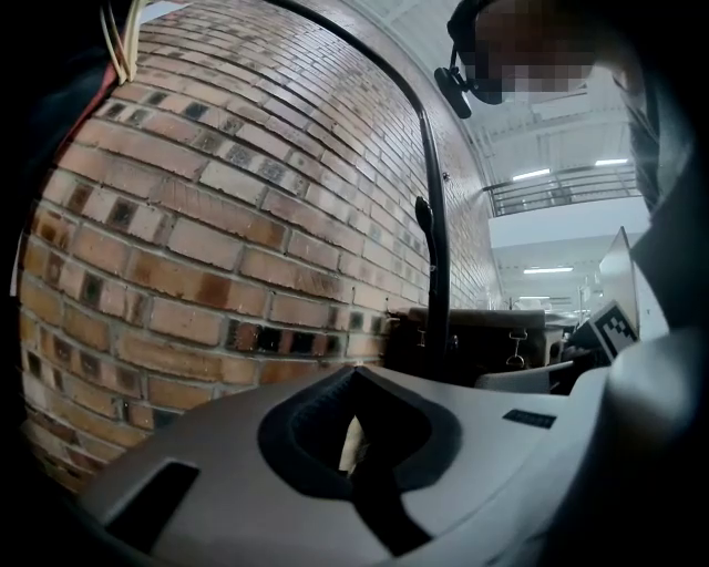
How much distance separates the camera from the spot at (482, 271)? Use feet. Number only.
5.4
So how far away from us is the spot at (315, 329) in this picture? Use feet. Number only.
1.1
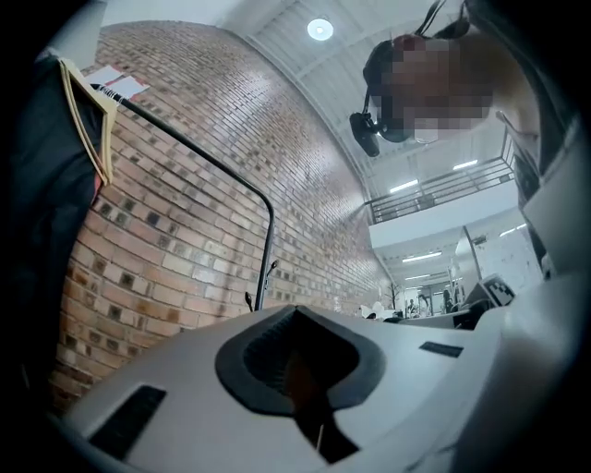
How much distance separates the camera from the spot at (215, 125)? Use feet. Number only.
2.2
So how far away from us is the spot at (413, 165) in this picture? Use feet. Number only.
13.6
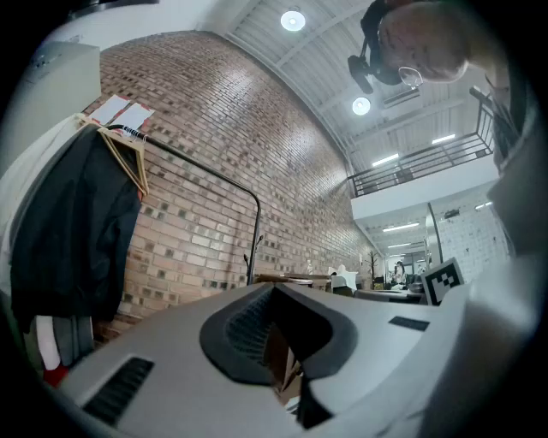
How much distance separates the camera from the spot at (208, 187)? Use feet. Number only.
2.7
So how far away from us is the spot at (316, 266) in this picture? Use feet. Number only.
5.0
